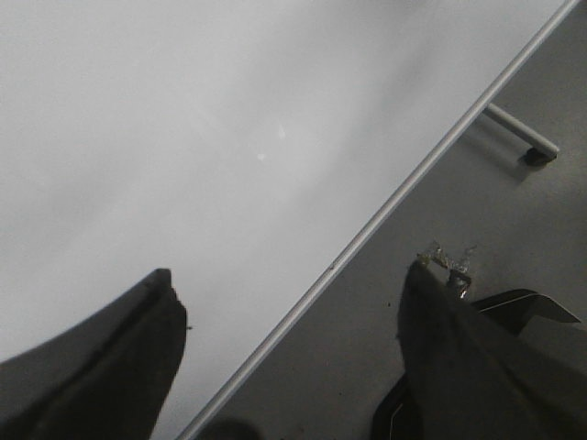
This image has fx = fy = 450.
Is the spot at (410, 159) more than 38 inches from where the picture was taken? Return a boolean.
False
Hey, which is nearer the camera, the spot at (330, 321) or the spot at (225, 325)?
That's the spot at (225, 325).
Which is closer to the camera if you compare the spot at (544, 27) and the spot at (70, 359)?
Closer: the spot at (70, 359)
Along the viewing direction, how far away is the spot at (27, 398)? (Unit: inches)
Around 2.6 inches.
Depth reading at the spot at (214, 70)? (Unit: inches)
The spot at (214, 70) sits about 11.6 inches away.
How far are the spot at (70, 359) and the spot at (410, 159) from each other? (Unit: inches)
approx 16.2 inches
